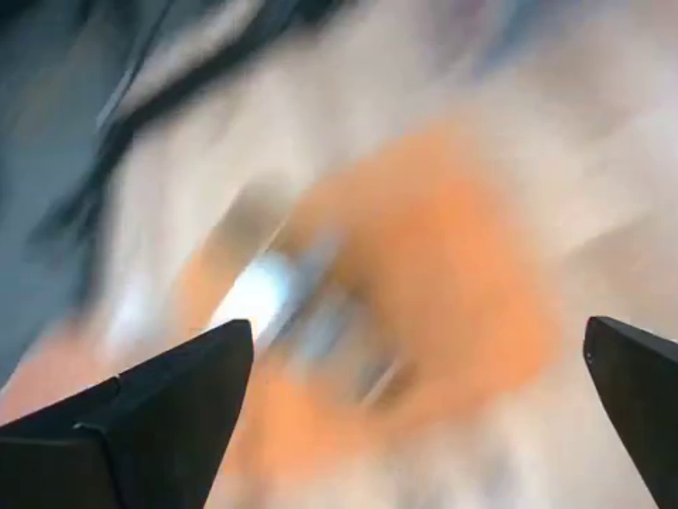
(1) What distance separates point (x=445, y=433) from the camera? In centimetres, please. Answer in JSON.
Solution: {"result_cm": 29.3}
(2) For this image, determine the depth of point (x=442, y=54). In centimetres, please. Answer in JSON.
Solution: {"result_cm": 46.4}
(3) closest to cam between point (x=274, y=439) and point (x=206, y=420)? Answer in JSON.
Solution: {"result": "point (x=206, y=420)"}
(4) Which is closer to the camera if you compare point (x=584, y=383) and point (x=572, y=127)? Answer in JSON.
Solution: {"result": "point (x=584, y=383)"}
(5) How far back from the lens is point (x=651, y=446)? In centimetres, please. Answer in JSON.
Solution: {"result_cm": 7.9}
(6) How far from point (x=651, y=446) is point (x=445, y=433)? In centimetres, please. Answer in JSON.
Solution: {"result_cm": 22.9}
